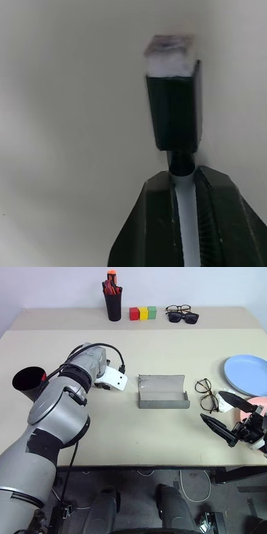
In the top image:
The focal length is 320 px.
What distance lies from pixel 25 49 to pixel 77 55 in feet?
0.06

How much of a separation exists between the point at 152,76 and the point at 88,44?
0.02 m

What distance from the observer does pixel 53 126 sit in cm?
10.8

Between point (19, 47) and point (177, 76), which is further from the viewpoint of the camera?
point (19, 47)

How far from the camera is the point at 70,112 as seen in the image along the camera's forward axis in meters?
0.10

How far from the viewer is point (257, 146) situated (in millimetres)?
89

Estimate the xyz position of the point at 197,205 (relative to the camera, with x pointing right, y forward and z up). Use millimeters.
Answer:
(17, 82, -19)

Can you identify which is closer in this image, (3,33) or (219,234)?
(219,234)

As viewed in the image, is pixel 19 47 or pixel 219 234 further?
pixel 19 47

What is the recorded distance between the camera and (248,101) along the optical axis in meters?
0.08

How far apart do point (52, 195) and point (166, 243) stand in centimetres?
7.9

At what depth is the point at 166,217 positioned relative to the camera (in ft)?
0.23

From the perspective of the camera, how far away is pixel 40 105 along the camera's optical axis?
4.12 inches

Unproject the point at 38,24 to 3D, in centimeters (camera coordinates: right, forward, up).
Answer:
(-2.6, 8.9, 3.0)

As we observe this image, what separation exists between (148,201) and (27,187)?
0.251 feet

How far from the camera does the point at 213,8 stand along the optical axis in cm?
7.2

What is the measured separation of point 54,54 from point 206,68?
0.141 ft

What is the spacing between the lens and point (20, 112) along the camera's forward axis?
0.11 metres

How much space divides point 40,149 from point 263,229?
0.08 m

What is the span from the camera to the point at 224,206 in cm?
7.2

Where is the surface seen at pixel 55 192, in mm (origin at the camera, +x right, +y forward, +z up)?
(-32, 130, -24)
